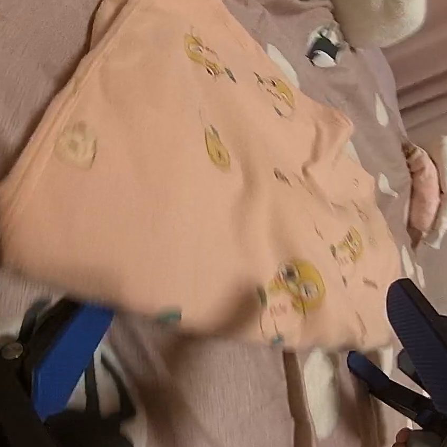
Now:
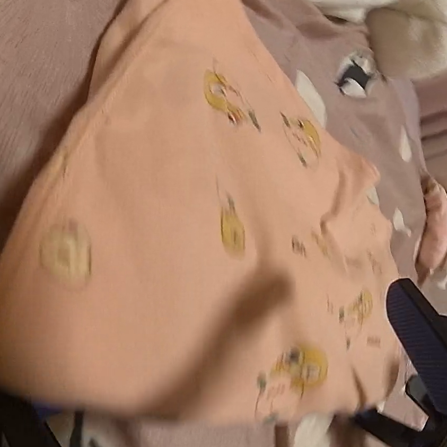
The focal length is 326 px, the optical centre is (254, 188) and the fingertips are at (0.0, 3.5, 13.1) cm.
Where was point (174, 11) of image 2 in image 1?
out of view
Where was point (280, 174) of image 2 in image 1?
[258, 118]
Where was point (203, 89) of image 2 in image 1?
[183, 46]
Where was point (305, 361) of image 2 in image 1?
[302, 280]
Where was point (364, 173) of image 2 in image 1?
[338, 124]
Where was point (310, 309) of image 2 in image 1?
[300, 233]
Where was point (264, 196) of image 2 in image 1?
[243, 132]
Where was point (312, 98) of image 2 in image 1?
[283, 64]
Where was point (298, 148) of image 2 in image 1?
[273, 101]
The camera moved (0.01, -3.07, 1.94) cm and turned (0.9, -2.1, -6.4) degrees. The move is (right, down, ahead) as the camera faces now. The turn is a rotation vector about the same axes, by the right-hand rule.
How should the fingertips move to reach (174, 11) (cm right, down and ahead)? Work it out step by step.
Same point in image 1: out of view, so can't triangulate
Estimated depth ≈ 12.2 cm
Right of the camera ≈ -3.4 cm
Down from the camera ≈ -7.6 cm
Offset = (right, down, depth) − fingertips = (-3.4, -7.6, 12.2) − (0.0, 3.5, 13.1) = (-3.4, -11.1, -0.9) cm
Between the fingers? no
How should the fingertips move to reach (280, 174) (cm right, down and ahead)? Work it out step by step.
Same point in image 1: (258, 118)
Lens distortion: small
Corrected for the turn = (258, 118) rotated by (-0.9, 2.1, 6.4) degrees = (277, 125)
Disparity in y = 125 − 174 = -49 px
Pixels from centre = 125 − 188 = -63 px
Depth = (focal length × move down − pixels from centre × move ahead) ÷ disparity = (326 × (-3.07) − (-63) × 1.94) ÷ (-49) = (-1000.82 − (-122.22)) ÷ (-49) = -878.6 ÷ (-49) = 17.9 cm
Right of the camera = (x − centre x) × depth ÷ focal length = (280 − 254) × 17.9 ÷ 326 = 1.4 cm
Down from the camera = (y − centre y) × depth ÷ focal length = (174 − 188) × 17.9 ÷ 326 = -0.8 cm
Offset = (right, down, depth) − fingertips = (1.4, -0.8, 17.9) − (0.0, 3.5, 13.1) = (1.4, -4.3, 4.8) cm
Between the fingers? no
